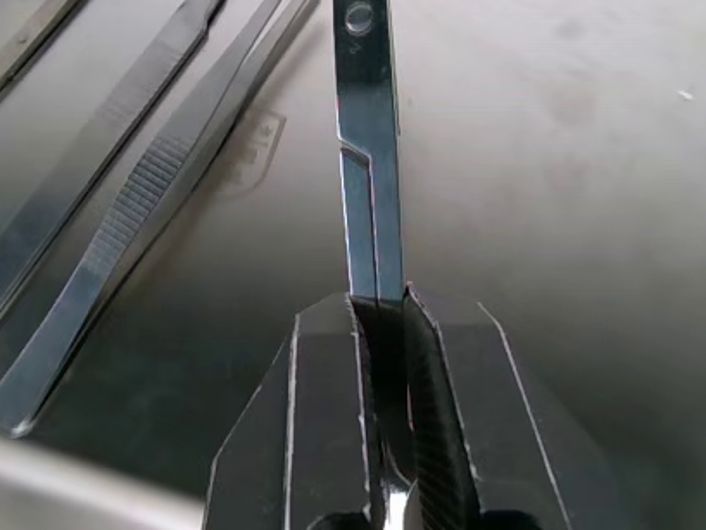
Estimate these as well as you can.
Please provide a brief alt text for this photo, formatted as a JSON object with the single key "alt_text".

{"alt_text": "A dark gripper holding a metal tool above a shiny surface, with more metal instruments lying to the left"}

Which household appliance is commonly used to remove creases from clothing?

An iron

Estimate the camera's range to the slim metal instrument at (359, 118). Measure in millimetres.

About 101 millimeters.

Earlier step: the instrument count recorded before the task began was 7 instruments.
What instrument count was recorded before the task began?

The recorded count was 7 instruments.

Find the distance between point (157, 151) and the slim metal instrument at (359, 118). Measure in millimetres.

About 71 millimeters.

I'm trying to figure out if point (546, 21) or point (370, 270) is closer to the camera. Which?

Point (370, 270).

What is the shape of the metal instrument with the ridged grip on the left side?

It is long and slender, with a gently curved outline.

Can you tell how far point (437, 113) is from the camera (millimetres)?

About 158 millimeters.

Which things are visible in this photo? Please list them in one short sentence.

The photo shows a dark gripper, a metal tool between its jaws, and other slim metal instruments on a smooth grey surface.

